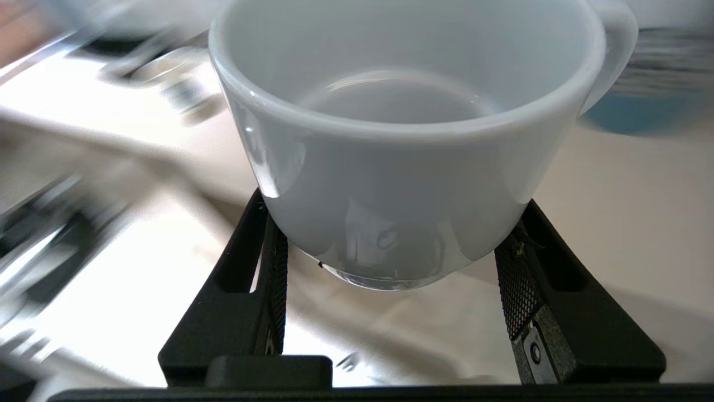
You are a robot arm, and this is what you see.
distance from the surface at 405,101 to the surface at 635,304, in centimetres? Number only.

32.5

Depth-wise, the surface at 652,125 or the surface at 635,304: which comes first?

surface at 635,304

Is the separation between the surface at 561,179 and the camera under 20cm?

no

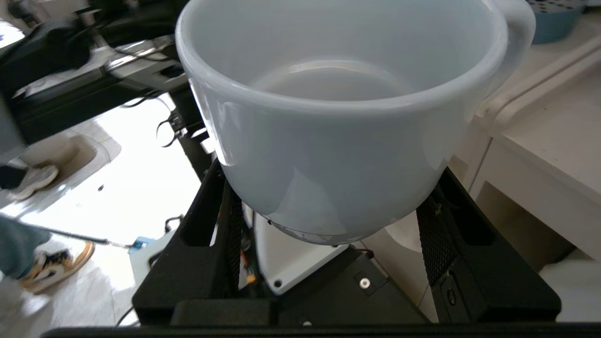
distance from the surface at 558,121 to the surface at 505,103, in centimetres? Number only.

6.8

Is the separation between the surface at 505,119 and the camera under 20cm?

no

